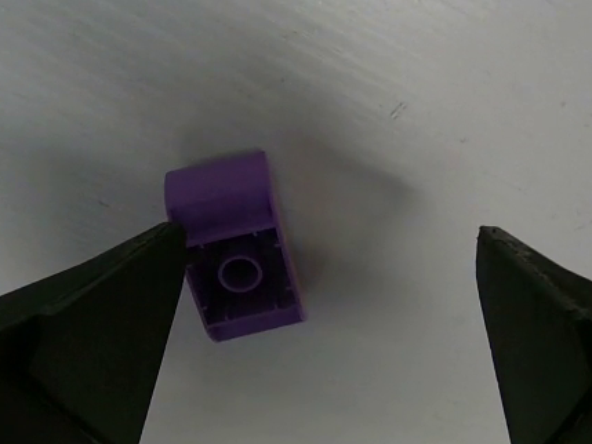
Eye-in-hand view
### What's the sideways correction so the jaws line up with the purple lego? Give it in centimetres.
2.8 left

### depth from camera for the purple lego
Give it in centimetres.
16.9

